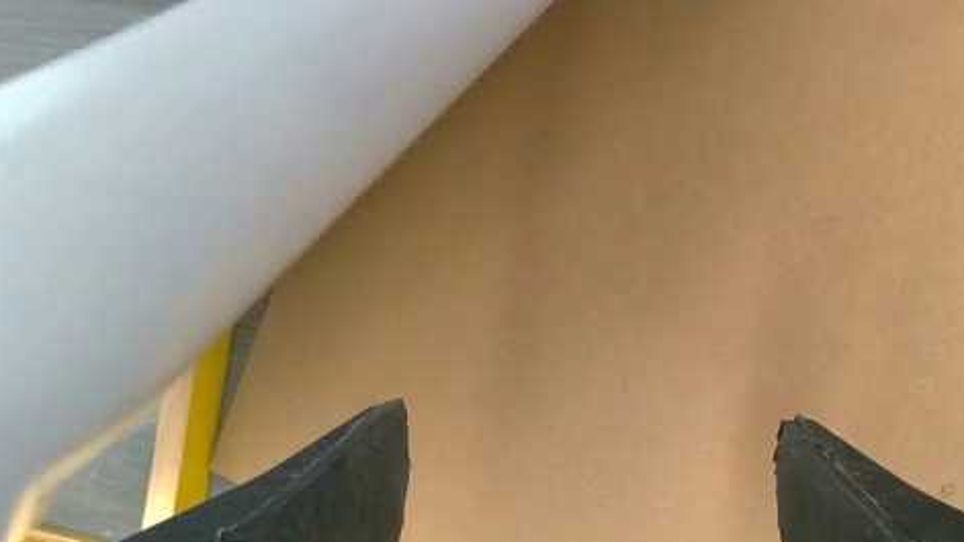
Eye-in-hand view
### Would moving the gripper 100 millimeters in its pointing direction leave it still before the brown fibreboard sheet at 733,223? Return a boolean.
True

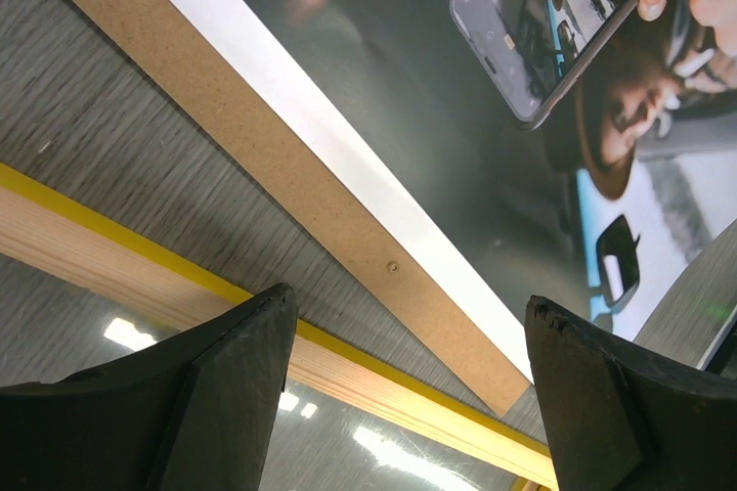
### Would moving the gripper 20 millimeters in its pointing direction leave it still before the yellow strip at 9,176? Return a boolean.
False

